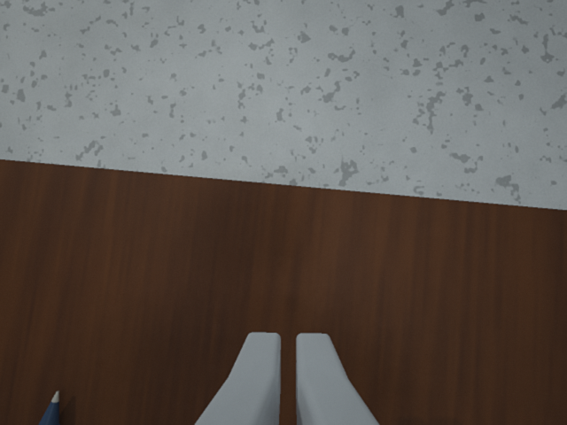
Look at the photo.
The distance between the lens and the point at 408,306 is 13.2 cm.
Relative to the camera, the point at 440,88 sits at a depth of 14.1 cm.
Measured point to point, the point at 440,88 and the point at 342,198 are 6.9 cm apart.
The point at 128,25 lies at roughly 14.9 cm from the camera.
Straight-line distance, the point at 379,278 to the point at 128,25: 16.9 cm.
